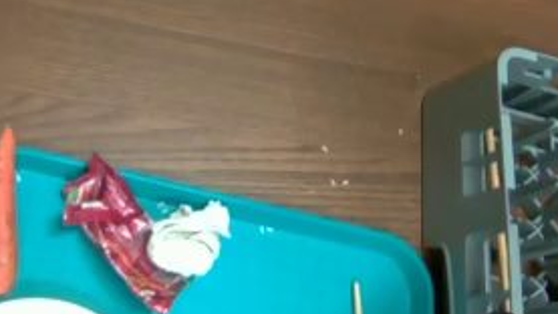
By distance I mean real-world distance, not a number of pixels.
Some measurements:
distance from point <409, 160> to point <250, 258>: 19.9 cm
distance from point <355, 240> to point <478, 258>: 9.9 cm
distance from point <246, 286> to point <548, 97>: 35.0 cm
point <548, 97> or point <246, 286> nearer camera: point <246, 286>
point <409, 160> camera depth: 67.0 cm
point <478, 258> z distance from camera: 58.3 cm
sensor-to-point <214, 51> distance: 62.0 cm
point <355, 240> depth (from camera): 61.0 cm
